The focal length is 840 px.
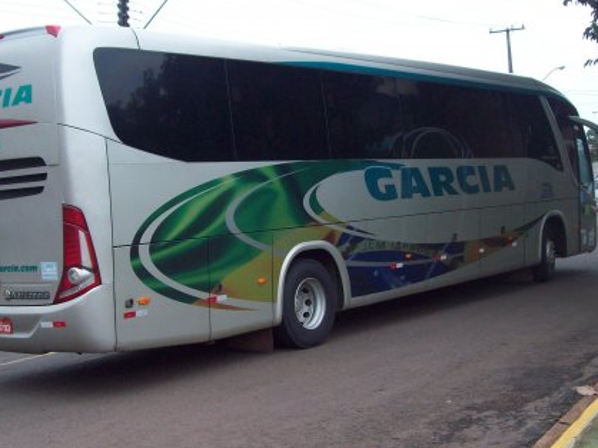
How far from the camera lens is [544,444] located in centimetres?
607

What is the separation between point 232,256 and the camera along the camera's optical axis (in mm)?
8907

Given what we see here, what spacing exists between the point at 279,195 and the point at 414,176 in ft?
9.38

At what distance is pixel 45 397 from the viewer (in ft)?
26.9

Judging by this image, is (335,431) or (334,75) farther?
(334,75)

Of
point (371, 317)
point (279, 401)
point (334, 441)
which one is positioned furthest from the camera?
point (371, 317)

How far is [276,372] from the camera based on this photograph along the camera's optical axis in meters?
8.70

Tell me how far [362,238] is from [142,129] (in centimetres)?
367

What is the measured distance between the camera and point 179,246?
27.5 feet

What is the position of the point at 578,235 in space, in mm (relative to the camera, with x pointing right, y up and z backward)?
(5303, -212, -15990)

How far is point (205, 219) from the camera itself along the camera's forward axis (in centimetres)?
864

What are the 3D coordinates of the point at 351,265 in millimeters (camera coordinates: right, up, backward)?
(651, -516, -10487)

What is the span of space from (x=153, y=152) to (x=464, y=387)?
3.71m

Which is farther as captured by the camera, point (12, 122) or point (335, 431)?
point (12, 122)

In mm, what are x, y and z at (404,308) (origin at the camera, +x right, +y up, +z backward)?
(1609, -1289, -12905)

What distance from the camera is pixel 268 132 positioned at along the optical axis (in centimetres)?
947

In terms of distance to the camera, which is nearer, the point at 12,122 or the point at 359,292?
the point at 12,122

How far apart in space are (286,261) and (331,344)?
1.35 metres

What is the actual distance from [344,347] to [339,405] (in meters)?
2.73

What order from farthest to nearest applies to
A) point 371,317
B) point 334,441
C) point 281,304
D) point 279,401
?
point 371,317 > point 281,304 > point 279,401 > point 334,441

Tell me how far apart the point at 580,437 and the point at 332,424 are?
6.15 feet

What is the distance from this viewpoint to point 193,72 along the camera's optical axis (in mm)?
8661

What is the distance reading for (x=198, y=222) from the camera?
857 cm
